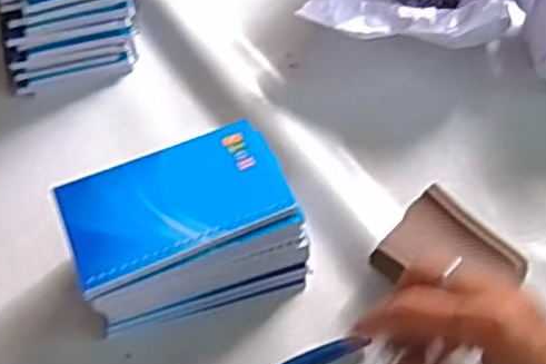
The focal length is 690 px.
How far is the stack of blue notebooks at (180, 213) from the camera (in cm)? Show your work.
Endpoints: (73, 268), (293, 192)
True span ≈ 15.1 cm
Apparent span = √((293 − 73)² + (268 − 192)²) = 233 px
Distance from the camera = focal length × true span ÷ apparent span = 690 × 15.1 ÷ 233 = 44.7 cm
